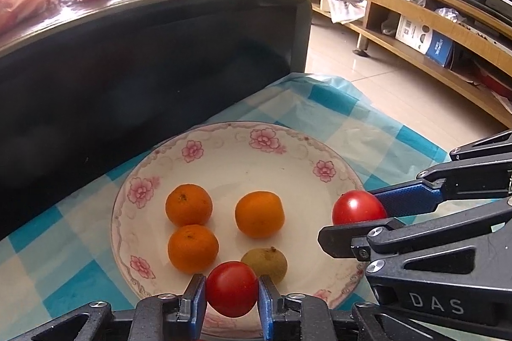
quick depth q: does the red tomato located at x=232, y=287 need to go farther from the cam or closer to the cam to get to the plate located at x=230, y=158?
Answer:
farther
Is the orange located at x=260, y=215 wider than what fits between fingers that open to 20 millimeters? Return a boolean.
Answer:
True
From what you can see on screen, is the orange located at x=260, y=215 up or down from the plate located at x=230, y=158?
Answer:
down
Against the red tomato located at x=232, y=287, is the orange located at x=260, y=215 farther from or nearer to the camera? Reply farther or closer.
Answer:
farther
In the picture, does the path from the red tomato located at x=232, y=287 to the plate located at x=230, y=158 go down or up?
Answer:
up
